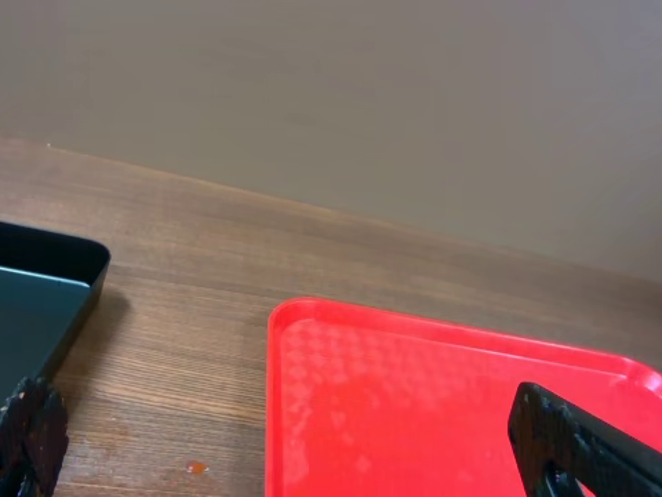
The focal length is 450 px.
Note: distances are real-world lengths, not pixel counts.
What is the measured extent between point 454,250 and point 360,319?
0.265 meters

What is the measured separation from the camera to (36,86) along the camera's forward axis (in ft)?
1.664

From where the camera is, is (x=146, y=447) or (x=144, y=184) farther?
(x=144, y=184)

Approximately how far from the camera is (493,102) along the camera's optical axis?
0.581 metres

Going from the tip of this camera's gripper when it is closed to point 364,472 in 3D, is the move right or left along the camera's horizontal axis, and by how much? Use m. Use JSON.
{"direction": "right", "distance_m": 0.031}

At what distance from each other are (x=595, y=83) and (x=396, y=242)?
311mm

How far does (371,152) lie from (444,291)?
20.5 centimetres

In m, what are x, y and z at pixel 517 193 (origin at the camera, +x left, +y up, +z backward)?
(-0.259, 0.076, -0.652)

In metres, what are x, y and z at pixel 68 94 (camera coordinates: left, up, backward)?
(0.321, 0.189, -0.517)

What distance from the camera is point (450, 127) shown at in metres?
0.591

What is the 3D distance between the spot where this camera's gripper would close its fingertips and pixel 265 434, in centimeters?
21.4

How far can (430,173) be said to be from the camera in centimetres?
62.2

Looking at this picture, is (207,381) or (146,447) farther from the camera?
(207,381)

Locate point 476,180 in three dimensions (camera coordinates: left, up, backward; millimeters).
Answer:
(-198, 94, -635)

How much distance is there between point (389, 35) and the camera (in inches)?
20.63

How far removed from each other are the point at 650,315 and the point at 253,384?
0.571 m

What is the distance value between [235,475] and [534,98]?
0.553m

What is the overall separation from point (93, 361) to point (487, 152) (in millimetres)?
531

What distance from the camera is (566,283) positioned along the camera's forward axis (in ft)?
2.099

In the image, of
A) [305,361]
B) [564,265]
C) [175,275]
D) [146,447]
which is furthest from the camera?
[564,265]

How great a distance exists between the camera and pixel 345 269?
497 mm

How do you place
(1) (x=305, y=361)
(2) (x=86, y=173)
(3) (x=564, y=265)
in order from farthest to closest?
(3) (x=564, y=265) → (2) (x=86, y=173) → (1) (x=305, y=361)

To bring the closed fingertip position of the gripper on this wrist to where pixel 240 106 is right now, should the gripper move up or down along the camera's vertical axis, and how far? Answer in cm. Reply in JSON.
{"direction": "up", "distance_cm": 20.9}

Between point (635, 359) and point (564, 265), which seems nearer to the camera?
point (635, 359)

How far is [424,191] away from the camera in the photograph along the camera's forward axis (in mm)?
634

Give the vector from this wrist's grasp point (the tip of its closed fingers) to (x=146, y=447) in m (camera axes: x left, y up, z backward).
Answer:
(0.098, -0.083, -0.158)

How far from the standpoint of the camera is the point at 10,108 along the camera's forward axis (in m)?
0.517
